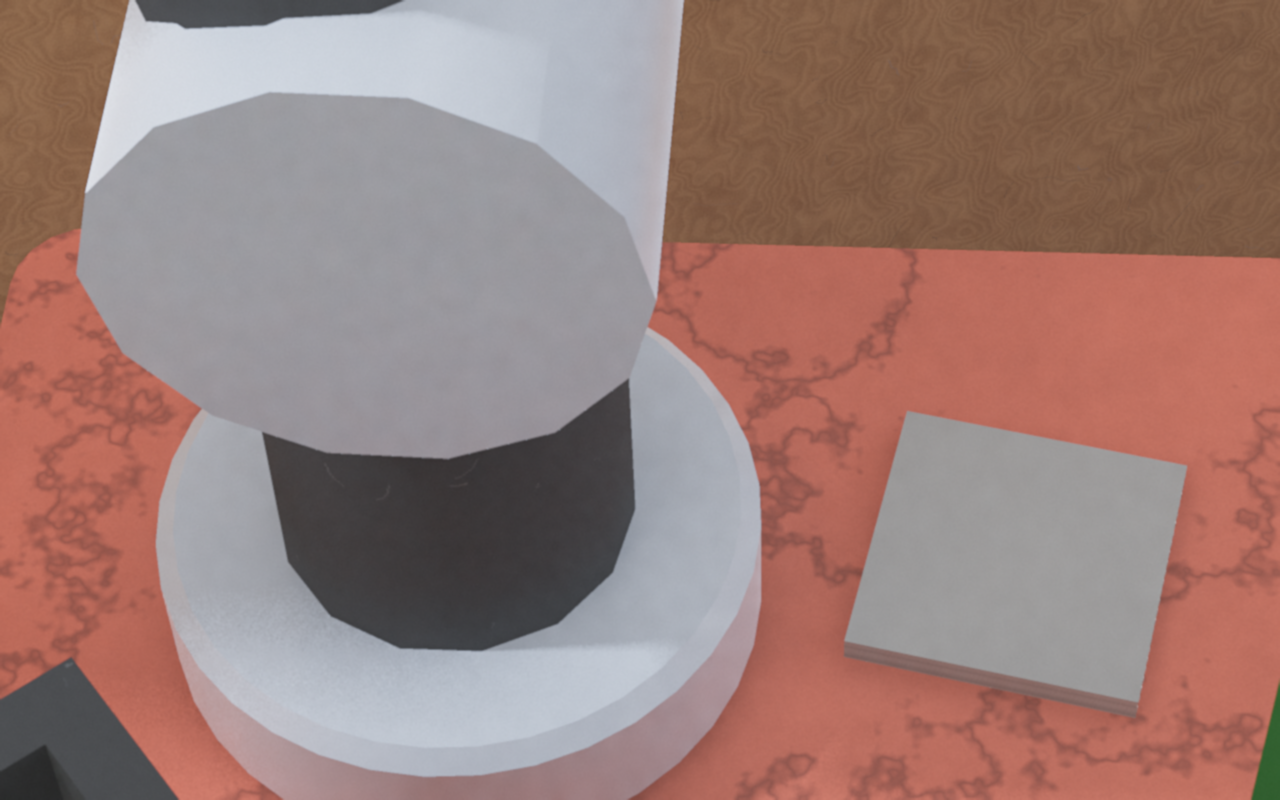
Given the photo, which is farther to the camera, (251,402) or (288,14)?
(251,402)

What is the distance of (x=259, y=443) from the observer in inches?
26.48

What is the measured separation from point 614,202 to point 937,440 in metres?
0.212

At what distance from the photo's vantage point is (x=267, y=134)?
19.63 inches

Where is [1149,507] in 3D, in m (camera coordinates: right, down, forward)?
(0.108, 0.023, 0.692)

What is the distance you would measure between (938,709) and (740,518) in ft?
0.191

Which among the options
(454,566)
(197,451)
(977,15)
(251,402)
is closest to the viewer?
(251,402)

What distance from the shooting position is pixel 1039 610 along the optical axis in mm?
677

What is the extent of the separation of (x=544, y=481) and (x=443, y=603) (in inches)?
1.51

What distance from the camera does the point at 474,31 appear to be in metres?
0.503

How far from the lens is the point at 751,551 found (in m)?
0.657

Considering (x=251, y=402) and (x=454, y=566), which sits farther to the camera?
(x=454, y=566)

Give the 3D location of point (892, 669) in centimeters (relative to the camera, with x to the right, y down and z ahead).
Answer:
(5.2, 5.6, 67.7)

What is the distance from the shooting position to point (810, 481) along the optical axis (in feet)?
2.316

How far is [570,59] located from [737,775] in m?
0.201

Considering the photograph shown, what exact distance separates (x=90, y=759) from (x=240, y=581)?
182 mm

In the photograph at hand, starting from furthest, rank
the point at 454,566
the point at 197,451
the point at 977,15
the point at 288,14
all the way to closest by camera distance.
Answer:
the point at 977,15, the point at 197,451, the point at 454,566, the point at 288,14

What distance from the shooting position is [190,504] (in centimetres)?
66.4

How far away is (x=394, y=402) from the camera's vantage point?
55.1 cm

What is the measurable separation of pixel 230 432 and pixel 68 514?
0.053 metres

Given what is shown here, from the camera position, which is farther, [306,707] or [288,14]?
[306,707]

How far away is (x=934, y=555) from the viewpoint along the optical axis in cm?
68.6

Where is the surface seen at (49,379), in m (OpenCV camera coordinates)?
(-0.131, -0.005, 0.729)
